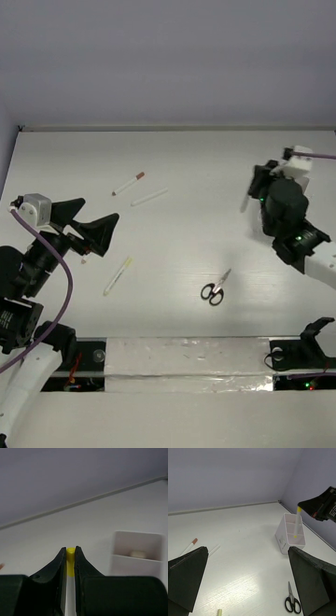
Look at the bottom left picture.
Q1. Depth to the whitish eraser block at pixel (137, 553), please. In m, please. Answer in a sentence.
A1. From where the picture was taken, the whitish eraser block at pixel (137, 553) is about 0.324 m away.

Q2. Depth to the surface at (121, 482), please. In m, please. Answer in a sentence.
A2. From where the picture was taken, the surface at (121, 482) is about 0.575 m away.

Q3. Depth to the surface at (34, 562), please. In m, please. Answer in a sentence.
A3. From where the picture was taken, the surface at (34, 562) is about 0.456 m away.

